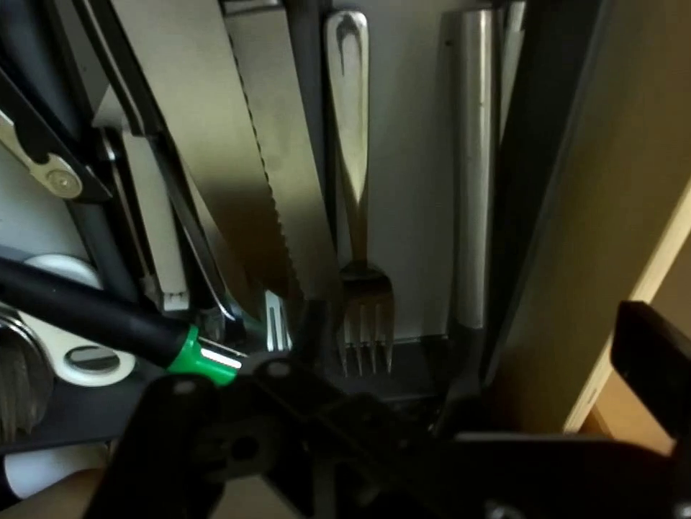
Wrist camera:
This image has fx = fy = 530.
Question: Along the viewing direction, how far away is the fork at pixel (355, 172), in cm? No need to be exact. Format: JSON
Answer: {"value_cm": 27}

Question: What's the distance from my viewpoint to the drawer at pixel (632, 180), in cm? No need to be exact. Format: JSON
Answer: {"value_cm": 22}

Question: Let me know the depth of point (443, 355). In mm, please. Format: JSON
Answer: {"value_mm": 354}

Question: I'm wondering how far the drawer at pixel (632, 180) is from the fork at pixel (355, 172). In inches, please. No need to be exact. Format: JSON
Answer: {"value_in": 5}

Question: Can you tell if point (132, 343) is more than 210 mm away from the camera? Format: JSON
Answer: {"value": true}

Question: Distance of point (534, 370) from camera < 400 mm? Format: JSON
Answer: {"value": true}

